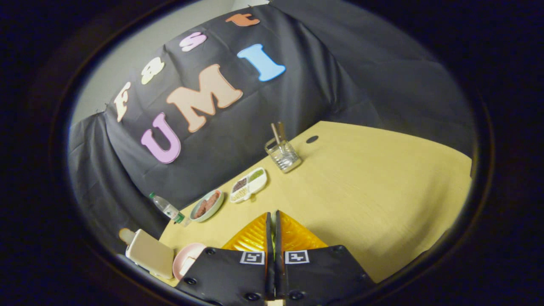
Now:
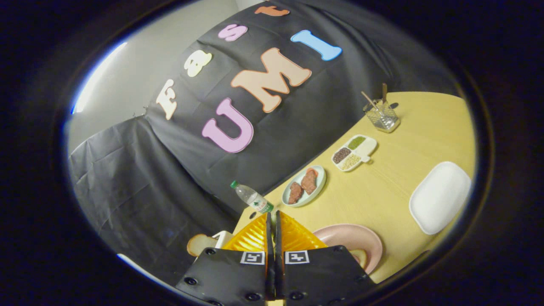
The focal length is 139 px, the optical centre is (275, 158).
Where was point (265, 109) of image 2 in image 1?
[190, 129]
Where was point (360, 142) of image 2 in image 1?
[256, 176]
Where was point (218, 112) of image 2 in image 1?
[154, 124]
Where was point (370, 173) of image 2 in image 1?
[247, 210]
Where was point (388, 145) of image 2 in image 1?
[275, 186]
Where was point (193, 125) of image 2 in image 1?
[135, 131]
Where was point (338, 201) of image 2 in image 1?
[217, 227]
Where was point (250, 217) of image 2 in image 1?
[171, 224]
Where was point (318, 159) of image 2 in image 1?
[228, 183]
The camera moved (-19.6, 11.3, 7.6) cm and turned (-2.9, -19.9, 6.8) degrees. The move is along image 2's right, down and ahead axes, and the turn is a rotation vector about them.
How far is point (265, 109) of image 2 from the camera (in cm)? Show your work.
In image 1: (190, 129)
Lens distortion: too large to triangulate
Estimated depth ≈ 72.7 cm
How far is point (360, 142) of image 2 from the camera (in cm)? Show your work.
In image 1: (256, 176)
Lens distortion: too large to triangulate
Estimated depth ≈ 45.9 cm
